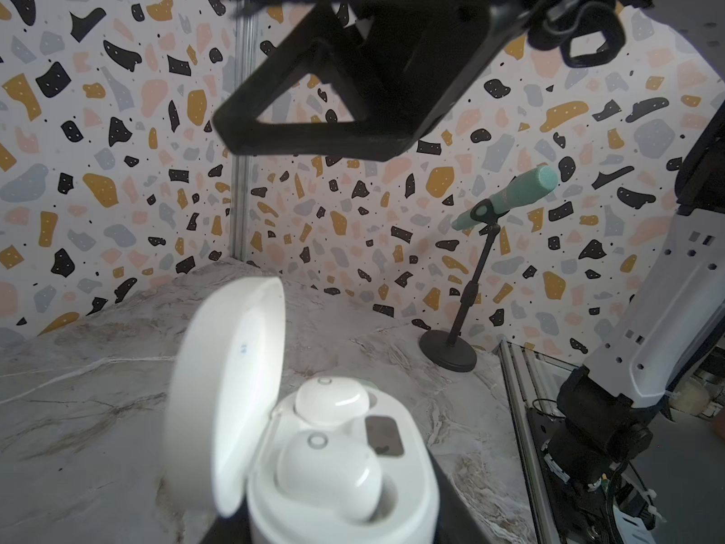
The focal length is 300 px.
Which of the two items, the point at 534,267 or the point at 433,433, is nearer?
the point at 433,433

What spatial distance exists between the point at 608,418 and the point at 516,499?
0.143 metres

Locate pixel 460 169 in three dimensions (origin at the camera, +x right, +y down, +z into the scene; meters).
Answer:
(0.204, -0.202, 0.673)

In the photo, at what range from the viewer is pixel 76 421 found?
0.320 meters

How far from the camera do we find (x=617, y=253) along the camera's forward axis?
2.101ft

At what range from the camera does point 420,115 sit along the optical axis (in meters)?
0.133

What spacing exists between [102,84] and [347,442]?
0.622 m

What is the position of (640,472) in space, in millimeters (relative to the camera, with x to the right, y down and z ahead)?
(417, 282, 472)

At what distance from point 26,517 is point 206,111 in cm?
66.1

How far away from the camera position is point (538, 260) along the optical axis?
68.2cm

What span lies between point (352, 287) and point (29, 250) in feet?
2.003

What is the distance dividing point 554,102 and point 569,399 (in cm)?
49.8

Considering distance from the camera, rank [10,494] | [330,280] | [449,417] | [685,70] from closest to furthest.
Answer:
[10,494], [449,417], [685,70], [330,280]

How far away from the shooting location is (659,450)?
527mm

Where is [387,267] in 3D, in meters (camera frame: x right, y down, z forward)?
(0.059, -0.007, 0.769)

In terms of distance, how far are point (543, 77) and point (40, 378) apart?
91.0 cm

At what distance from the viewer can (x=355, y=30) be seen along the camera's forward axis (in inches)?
5.55

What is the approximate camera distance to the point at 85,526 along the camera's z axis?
243 millimetres

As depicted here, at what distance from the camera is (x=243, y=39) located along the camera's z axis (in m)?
0.669

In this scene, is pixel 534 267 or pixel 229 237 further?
pixel 229 237

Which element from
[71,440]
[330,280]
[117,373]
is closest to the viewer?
[71,440]

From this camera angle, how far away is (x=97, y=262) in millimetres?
498
